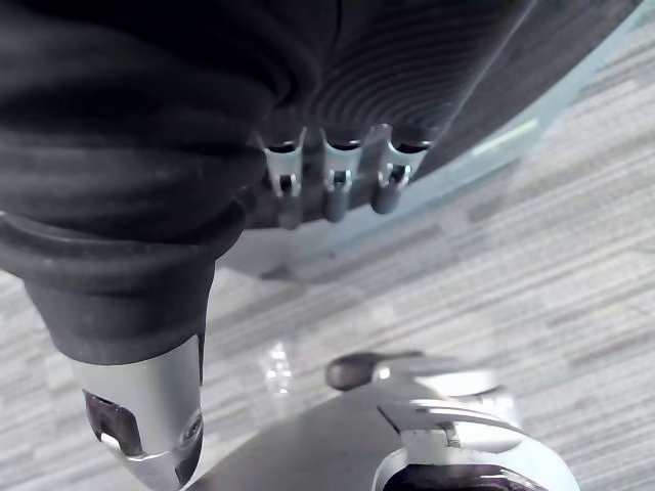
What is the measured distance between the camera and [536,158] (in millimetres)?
542

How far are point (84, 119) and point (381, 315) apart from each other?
567 millimetres

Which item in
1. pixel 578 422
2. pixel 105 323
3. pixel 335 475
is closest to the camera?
pixel 105 323

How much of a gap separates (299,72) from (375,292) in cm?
54.7

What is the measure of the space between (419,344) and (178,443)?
0.516 m

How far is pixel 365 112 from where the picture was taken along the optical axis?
0.071 m

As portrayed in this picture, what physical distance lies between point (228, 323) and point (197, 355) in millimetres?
581

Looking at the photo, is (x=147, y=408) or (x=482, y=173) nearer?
(x=147, y=408)

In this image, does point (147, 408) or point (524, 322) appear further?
point (524, 322)

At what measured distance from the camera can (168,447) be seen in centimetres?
9.9

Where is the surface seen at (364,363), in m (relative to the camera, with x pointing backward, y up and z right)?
(-0.576, -0.193, 0.084)

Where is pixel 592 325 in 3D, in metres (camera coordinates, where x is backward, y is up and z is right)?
(-0.512, -0.110, 0.450)

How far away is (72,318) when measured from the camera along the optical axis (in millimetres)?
63

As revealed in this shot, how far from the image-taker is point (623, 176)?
0.520m

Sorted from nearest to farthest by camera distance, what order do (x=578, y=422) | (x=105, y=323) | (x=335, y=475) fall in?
(x=105, y=323) < (x=335, y=475) < (x=578, y=422)

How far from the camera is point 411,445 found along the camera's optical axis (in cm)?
19.6

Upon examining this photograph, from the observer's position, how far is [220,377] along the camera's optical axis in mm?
633

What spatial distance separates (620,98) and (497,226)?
0.307 meters

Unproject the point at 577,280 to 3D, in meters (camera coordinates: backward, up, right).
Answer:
(-0.520, -0.036, 0.432)

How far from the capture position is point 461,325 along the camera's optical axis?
0.545m

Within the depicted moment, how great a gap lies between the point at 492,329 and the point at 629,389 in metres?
0.226

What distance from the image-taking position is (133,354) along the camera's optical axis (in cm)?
7.4

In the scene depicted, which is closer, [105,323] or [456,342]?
[105,323]
